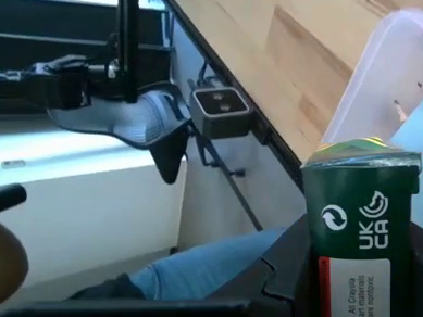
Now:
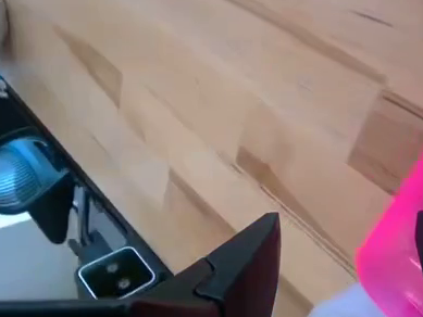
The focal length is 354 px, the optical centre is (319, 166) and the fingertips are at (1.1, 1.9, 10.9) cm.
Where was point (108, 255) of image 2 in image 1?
[216, 89]
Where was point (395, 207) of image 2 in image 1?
out of view
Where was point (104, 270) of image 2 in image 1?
[212, 97]
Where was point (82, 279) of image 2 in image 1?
[195, 97]
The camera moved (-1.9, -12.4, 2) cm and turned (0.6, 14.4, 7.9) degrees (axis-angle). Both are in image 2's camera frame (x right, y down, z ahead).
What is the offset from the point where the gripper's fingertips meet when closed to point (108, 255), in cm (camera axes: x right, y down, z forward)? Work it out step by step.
Same point in image 1: (216, 89)
Lens distortion: small
Without the rotation = (216, 89) rotated by (-0.6, -14.4, -7.9) degrees = (99, 107)
Parallax in y = 107 - 255 = -148 px
Pixels from centre = 107 - 166 = -59 px
Depth = (focal length * move down - pixels from centre * move ahead) / parallax = (354 * (-12.4) - (-59) * 2) / (-148) = (-4389.6 - (-118)) / (-148) = -4271.6 / (-148) = 28.9 cm
Right of the camera ~ -17.5 cm
Down from the camera ~ 7.4 cm
Offset = (right, down, depth) - fingertips = (-17.5, 7.4, 28.9) - (1.1, 1.9, 10.9) = (-18.6, 5.5, 18.0) cm
Between the fingers? no
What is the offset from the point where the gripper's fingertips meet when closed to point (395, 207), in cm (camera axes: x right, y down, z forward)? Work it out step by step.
Same point in image 1: out of view, so can't triangulate
Estimated depth ~ 14.4 cm
Right of the camera = (x - centre x) * depth / focal length = (395 - 319) * 14.4 / 354 = 3.1 cm
Down from the camera = (y - centre y) * depth / focal length = (207 - 166) * 14.4 / 354 = 1.7 cm
Offset = (right, down, depth) - fingertips = (3.1, 1.7, 14.4) - (1.1, 1.9, 10.9) = (2.0, -0.2, 3.5) cm
Between the fingers? no
